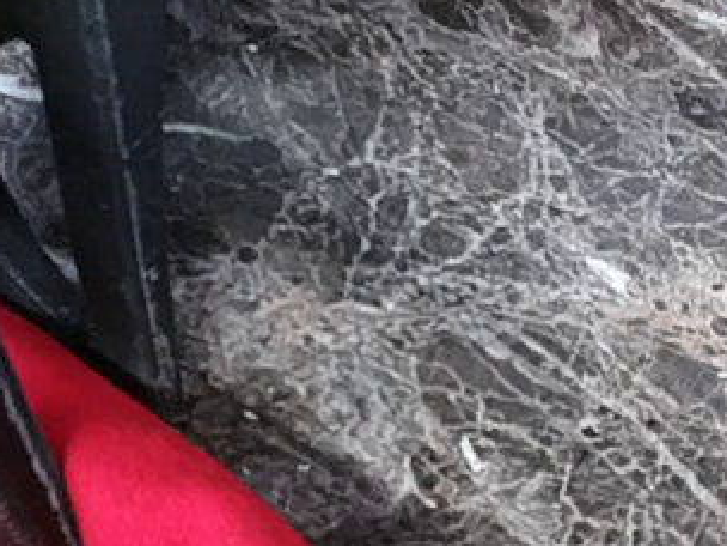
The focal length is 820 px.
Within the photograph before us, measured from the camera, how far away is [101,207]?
9.6 centimetres

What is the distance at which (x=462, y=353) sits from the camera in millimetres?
132

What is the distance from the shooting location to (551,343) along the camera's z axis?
13.3 cm

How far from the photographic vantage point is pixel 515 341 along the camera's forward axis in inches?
5.22

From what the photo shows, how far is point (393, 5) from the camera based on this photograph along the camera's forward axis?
0.16 meters

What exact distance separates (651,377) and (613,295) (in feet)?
0.05

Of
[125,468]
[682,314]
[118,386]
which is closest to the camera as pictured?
[125,468]

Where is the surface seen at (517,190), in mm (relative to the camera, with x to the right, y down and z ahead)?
(28, -15, 145)

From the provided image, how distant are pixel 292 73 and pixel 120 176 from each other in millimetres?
68

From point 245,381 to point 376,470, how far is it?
2.5 centimetres

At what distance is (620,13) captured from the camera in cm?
16.5

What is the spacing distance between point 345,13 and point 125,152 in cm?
8.2

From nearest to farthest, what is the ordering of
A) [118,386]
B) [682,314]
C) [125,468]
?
[125,468], [118,386], [682,314]

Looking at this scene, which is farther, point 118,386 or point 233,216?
point 233,216

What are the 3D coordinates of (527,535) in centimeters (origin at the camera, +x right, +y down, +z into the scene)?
(2.6, 3.9, 11.9)

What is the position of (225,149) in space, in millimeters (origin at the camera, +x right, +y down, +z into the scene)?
(-25, -22, 147)

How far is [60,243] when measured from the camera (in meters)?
0.14

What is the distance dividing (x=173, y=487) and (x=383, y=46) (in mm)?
99

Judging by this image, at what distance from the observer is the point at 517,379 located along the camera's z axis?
0.426ft

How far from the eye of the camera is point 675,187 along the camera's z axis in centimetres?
14.7

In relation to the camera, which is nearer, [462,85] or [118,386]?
[118,386]

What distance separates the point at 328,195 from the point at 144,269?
4.9 cm
